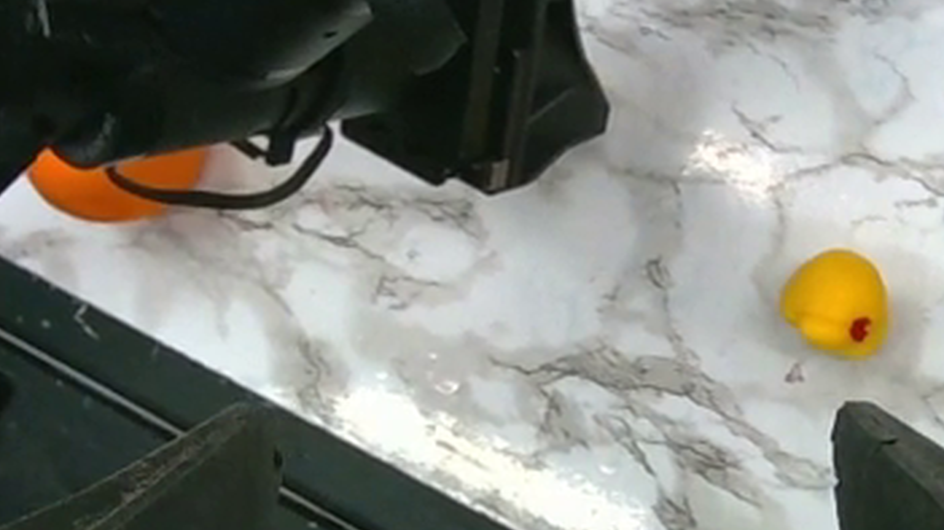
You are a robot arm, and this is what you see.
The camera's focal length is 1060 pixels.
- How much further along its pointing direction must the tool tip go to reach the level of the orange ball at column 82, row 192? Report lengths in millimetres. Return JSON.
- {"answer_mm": 235}
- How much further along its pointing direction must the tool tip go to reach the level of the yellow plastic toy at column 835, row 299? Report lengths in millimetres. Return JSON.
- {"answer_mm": 152}
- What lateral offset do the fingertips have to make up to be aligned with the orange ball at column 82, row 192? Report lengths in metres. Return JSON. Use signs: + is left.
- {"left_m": 0.206}
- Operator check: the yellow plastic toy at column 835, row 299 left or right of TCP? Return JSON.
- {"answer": "right"}
